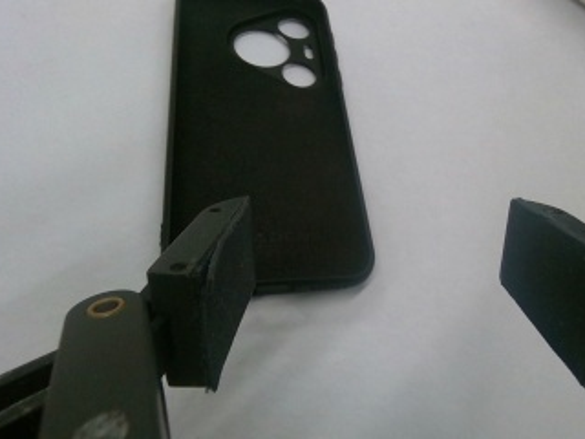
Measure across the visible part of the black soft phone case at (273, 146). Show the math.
Real span: about 8.2 cm
Edges: (169, 146), (351, 146)
Span in the image = 351 - 169 = 182 px
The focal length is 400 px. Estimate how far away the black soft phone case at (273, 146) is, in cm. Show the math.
Depth = focal length * real span / span in the image = 400 * 8.2 / 182 = 18.0 cm
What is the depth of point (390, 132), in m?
0.203
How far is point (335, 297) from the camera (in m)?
0.155
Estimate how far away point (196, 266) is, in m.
0.071
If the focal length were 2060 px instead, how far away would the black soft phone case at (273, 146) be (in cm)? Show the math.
Depth = focal length * real span / span in the image = 2060 * 8.2 / 182 = 92.8 cm
